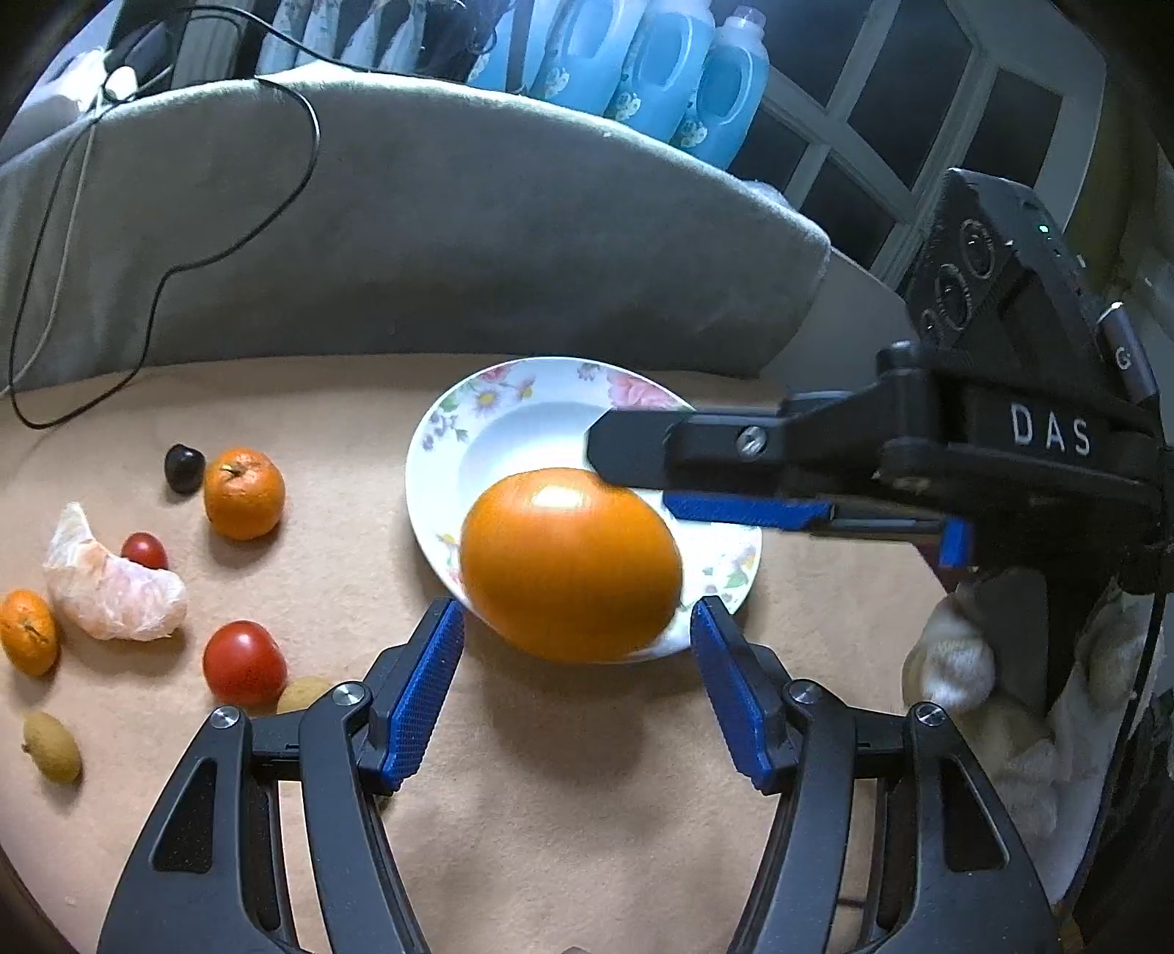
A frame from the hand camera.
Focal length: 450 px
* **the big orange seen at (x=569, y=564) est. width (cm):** 6.5
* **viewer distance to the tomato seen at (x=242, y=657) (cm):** 11.3
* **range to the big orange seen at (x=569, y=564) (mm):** 118
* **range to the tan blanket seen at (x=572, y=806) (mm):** 136
